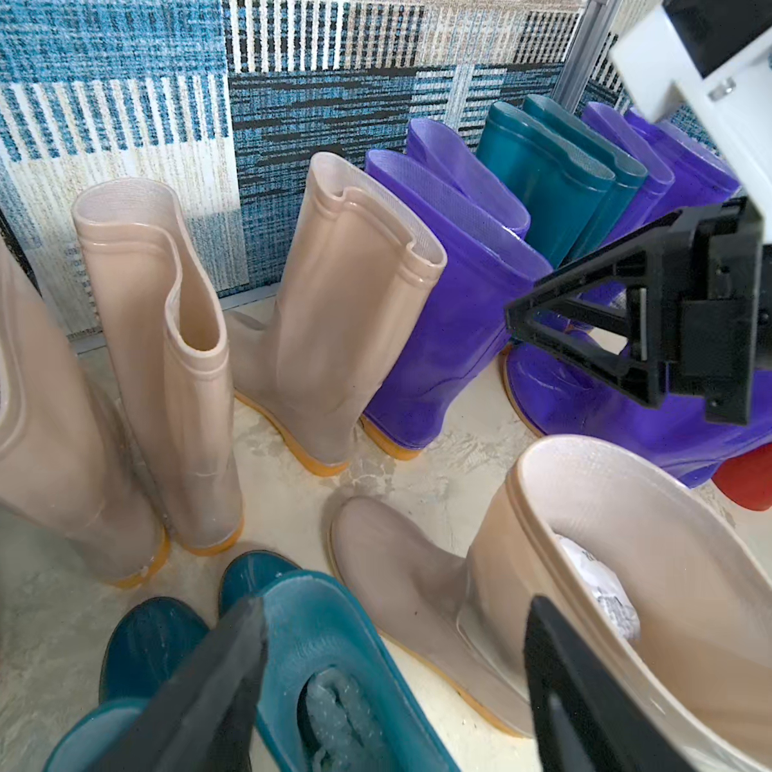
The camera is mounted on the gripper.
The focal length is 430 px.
After a quarter turn clockwise of the image, which of the purple boot seen at (497,266) or the orange-yellow sole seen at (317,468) lies closer to the left edge? The orange-yellow sole.
Starting at the camera, which would the arm touch after the longer straight move, the purple boot seen at (497,266) or the orange-yellow sole? The orange-yellow sole.
If this photo were converted to a disparity image with closer points shown lighter, which would be darker, the orange-yellow sole or the purple boot seen at (497,266)? The orange-yellow sole.
Would shifting the gripper to the left, as the camera sees it, shrink its sideways misalignment with the purple boot seen at (497,266)? No.
If the purple boot seen at (497,266) drifted to the left in the image, would it gain clearance from the orange-yellow sole? No.
